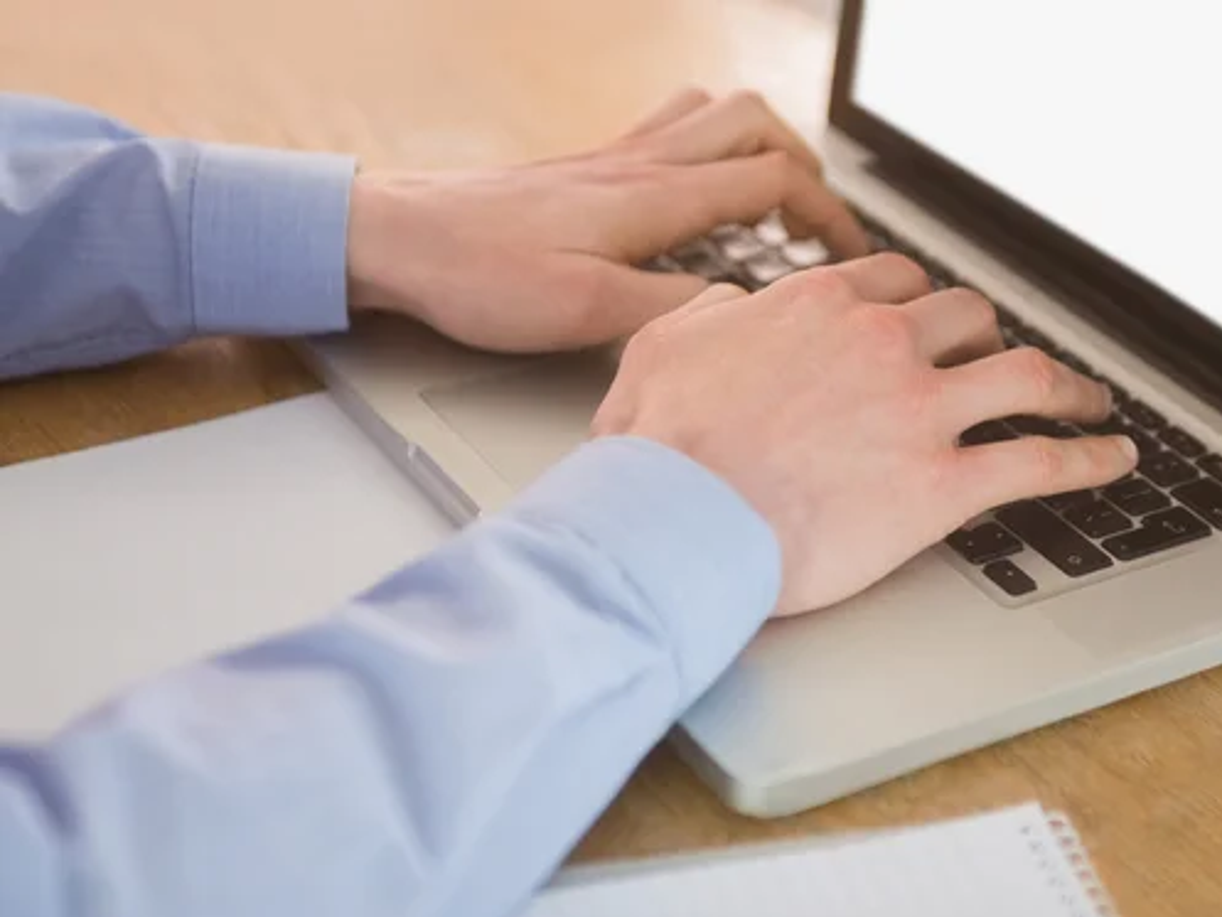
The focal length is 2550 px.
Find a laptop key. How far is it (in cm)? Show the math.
Position in the image: (1053, 539)
Endpoints: (1004, 507), (1105, 569)
Size in the image = sqrt((1105 - 1004)**2 + (569 - 507)**2) = 119 px
True size ~ 4.0 cm
Distance from the camera = focal length * true size / size in the image = 2550 * 4.0 / 119 = 85.7 cm
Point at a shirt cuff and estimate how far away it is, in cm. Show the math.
Position in the image: (670, 544)
Endpoints: (574, 453), (756, 630)
Size in the image = sqrt((756 - 574)**2 + (630 - 453)**2) = 254 px
True size ~ 7.7 cm
Distance from the camera = focal length * true size / size in the image = 2550 * 7.7 / 254 = 77.3 cm
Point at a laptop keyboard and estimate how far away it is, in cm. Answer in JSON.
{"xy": [1048, 522], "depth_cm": 86.2}
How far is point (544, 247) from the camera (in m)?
0.958
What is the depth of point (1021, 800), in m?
0.771
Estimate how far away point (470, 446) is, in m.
0.894
